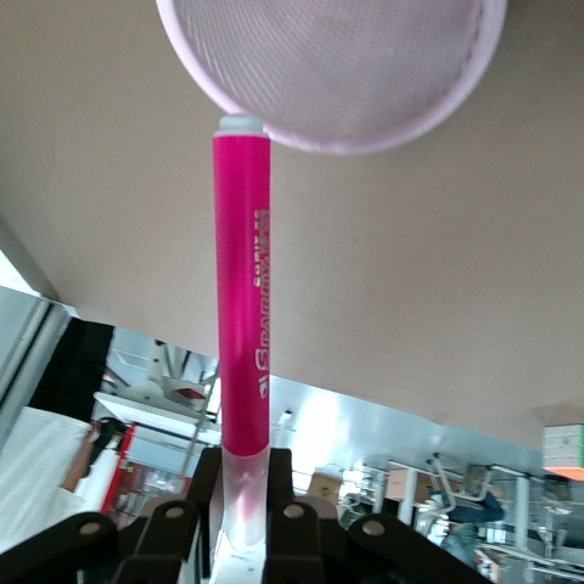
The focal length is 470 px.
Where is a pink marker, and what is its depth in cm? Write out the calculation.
Location: (243, 292)
Endpoints: (218, 333), (269, 333)
Span in pixels = 269 - 218 = 51 px
Physical span: about 1.4 cm
Distance = focal length * physical span / span in pixels = 470 * 1.4 / 51 = 12.9 cm
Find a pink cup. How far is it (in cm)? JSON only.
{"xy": [332, 73], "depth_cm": 16.3}
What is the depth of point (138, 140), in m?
0.331
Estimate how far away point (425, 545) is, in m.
0.103
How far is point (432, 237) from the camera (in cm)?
34.2
